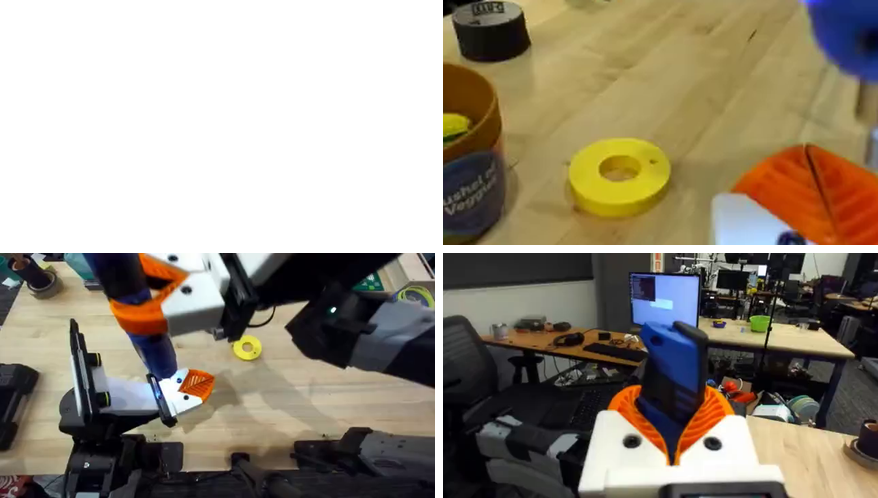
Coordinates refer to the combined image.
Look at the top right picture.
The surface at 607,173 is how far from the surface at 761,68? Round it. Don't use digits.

twenty-eight centimetres

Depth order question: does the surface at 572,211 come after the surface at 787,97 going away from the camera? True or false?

false

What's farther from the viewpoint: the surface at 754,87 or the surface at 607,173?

the surface at 754,87

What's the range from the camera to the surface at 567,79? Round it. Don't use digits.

fifty-seven centimetres

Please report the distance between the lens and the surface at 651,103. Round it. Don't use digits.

fifty-three centimetres

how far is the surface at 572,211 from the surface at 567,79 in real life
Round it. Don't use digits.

twenty-two centimetres

